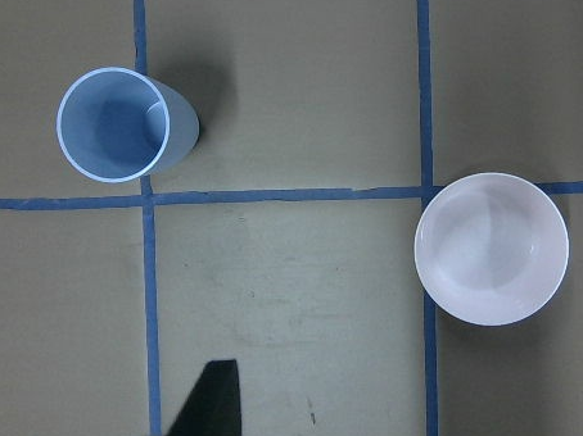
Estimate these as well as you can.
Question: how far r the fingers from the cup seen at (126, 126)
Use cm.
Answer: 40.4 centimeters

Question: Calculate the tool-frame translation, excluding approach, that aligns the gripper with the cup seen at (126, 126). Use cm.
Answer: left by 21.7 centimeters, then up by 4.5 centimeters

